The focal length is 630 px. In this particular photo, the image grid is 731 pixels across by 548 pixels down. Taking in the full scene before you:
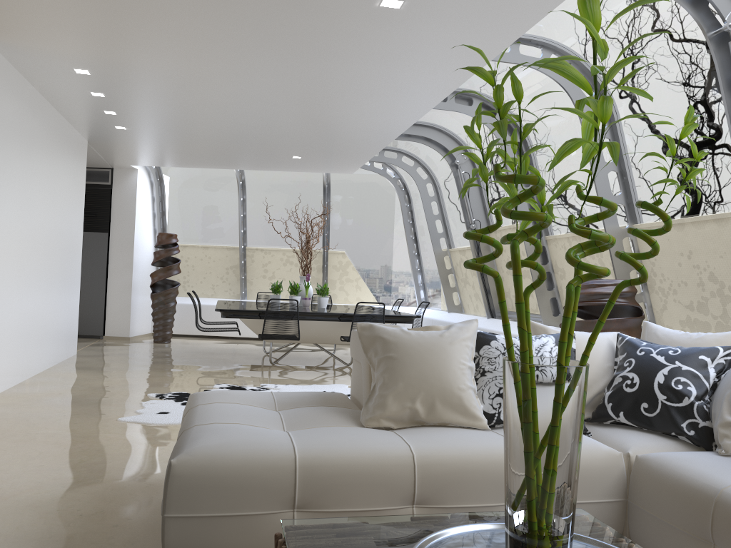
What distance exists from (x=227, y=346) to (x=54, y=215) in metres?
3.94

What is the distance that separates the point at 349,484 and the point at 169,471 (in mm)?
651

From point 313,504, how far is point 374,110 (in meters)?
4.89

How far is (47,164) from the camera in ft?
22.3

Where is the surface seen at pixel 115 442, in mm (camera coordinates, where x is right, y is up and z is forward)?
(-1648, -1107, 4169)

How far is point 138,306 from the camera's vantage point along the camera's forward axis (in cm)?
1099

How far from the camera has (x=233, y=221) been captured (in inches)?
464

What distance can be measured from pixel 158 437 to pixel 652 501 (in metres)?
3.17

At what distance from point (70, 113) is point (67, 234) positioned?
150 centimetres

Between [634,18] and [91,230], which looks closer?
[634,18]

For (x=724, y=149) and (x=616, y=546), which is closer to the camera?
(x=616, y=546)

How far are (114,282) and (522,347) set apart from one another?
10310 millimetres

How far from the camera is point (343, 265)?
1185cm

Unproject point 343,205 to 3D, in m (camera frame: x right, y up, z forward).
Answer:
(-0.40, 1.25, 11.63)

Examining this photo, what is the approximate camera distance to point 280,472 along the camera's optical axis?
2.32 m

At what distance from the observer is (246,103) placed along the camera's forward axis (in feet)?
21.2

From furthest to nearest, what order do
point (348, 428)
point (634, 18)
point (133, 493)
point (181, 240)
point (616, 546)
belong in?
point (181, 240) > point (634, 18) > point (133, 493) > point (348, 428) > point (616, 546)

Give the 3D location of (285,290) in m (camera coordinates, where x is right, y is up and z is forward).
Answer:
(-1.53, -0.32, 12.03)

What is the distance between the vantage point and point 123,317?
420 inches

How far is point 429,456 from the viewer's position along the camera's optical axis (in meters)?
2.47

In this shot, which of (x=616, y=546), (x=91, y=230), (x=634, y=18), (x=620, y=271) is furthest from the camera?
(x=91, y=230)

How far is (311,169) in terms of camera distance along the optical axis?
10.0 meters

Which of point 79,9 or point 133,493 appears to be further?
point 79,9
